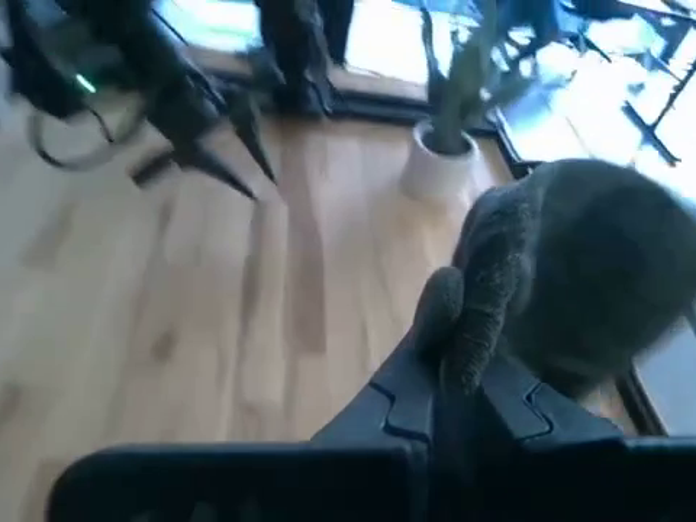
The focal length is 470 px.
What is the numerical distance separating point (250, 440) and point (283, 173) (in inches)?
14.73

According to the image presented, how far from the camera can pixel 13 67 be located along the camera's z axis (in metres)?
0.40

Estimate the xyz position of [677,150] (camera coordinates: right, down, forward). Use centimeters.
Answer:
(226.7, -76.7, 298.0)

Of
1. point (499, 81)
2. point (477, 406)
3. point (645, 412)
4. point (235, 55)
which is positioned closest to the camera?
point (477, 406)

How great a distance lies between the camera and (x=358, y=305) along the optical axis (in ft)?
1.73

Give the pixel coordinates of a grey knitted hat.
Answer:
(595,276)

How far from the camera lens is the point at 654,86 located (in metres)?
3.56

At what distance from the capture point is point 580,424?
0.06 m

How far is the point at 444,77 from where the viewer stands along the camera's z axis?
22.95 inches

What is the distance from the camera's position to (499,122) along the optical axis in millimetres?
836

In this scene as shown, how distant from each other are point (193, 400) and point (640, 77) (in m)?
4.44

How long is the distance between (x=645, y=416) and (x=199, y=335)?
1.542ft

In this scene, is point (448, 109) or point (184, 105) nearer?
point (184, 105)

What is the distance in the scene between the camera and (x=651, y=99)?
11.345ft

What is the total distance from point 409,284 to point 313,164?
245 millimetres

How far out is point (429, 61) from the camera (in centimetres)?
59.3

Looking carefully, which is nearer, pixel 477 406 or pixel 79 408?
pixel 477 406

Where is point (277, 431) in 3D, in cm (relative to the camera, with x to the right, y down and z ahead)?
(-6.0, 14.9, 41.8)
